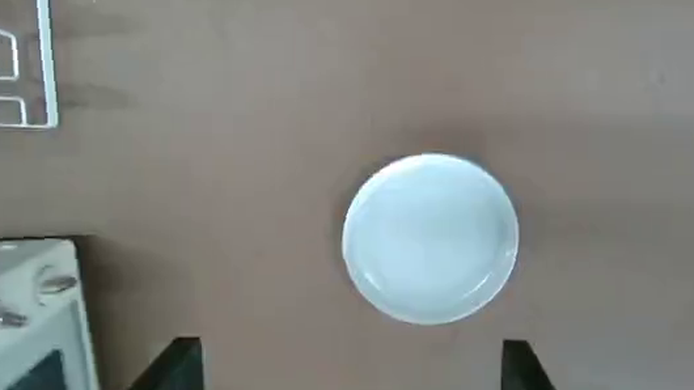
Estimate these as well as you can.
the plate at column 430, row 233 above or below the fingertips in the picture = above
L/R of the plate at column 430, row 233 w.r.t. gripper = right
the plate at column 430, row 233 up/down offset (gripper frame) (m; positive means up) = -0.05
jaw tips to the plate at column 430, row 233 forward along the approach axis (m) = 0.38
